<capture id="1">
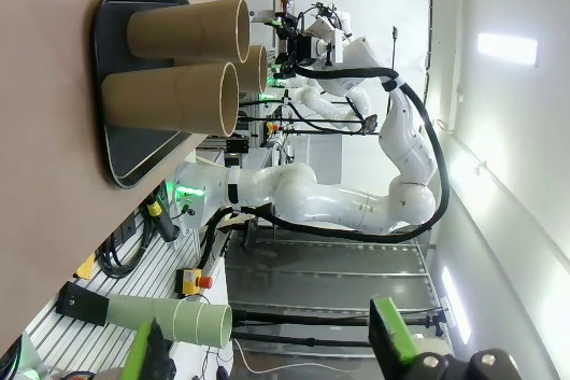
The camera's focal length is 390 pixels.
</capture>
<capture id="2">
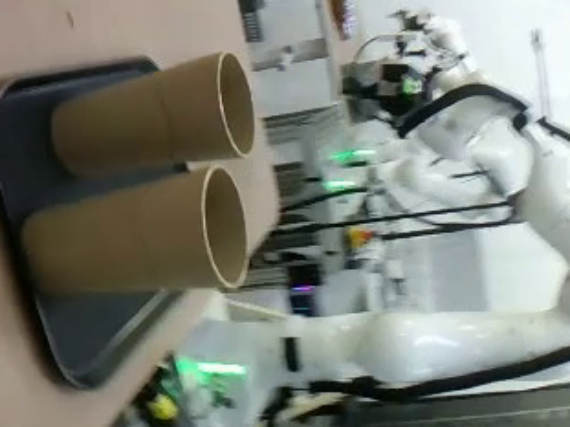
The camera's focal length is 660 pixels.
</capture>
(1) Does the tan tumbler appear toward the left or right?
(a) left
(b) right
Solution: (a)
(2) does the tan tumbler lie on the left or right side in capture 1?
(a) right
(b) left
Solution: (b)
